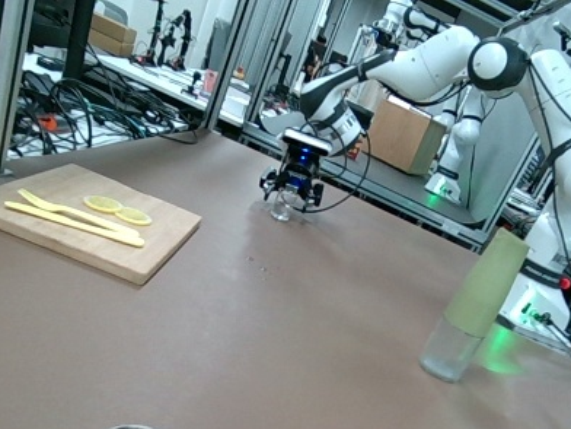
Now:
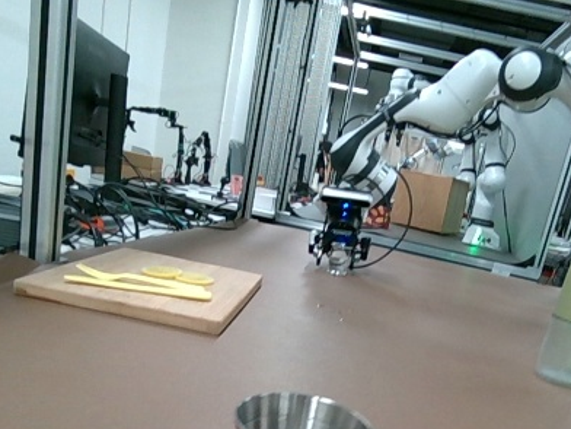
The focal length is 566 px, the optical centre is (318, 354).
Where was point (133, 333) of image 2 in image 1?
[62, 274]
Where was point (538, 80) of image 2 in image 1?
[501, 74]
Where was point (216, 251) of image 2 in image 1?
[166, 175]
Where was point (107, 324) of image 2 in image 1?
[39, 261]
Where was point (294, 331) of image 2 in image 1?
[214, 289]
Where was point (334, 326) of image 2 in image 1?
[254, 286]
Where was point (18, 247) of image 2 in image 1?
out of view
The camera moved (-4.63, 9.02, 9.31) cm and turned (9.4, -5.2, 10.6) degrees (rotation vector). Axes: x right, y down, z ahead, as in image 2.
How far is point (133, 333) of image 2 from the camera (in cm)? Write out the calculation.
Match in image 1: (62, 274)
Lens distortion: small
With the camera's turn undone = (62, 274) rotated by (-9.4, 5.2, -10.6) degrees = (121, 410)
Disparity in y = 410 - 333 = 77 px
Pixels from centre = 410 - 354 = 56 px
Depth = (focal length × move down - pixels from centre × move ahead) / disparity = (566 × 9.02 - 56 × 9.31) / 77 = (5105.32 - 521.36) / 77 = 4583.96 / 77 = 59.5 cm
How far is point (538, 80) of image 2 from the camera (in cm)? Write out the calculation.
Match in image 1: (501, 74)
Lens distortion: small
With the camera's turn undone = (501, 74) rotated by (-9.4, 5.2, -10.6) degrees = (500, 144)
Disparity in y = 144 - 80 = 64 px
Pixels from centre = 144 - 354 = -210 px
Depth = (focal length × move down - pixels from centre × move ahead) / disparity = (566 × 9.02 - (-210) × 9.31) / 64 = (5105.32 - (-1955.1)) / 64 = 7060.42 / 64 = 110.3 cm
